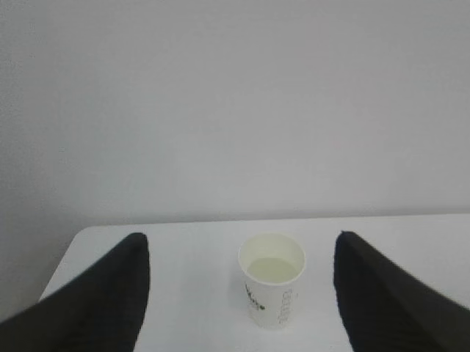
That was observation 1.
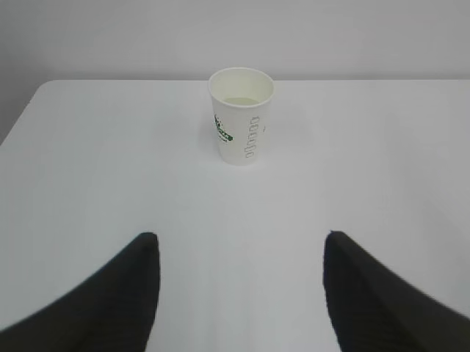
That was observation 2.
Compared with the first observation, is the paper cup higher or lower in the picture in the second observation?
higher
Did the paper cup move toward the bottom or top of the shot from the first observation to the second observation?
top
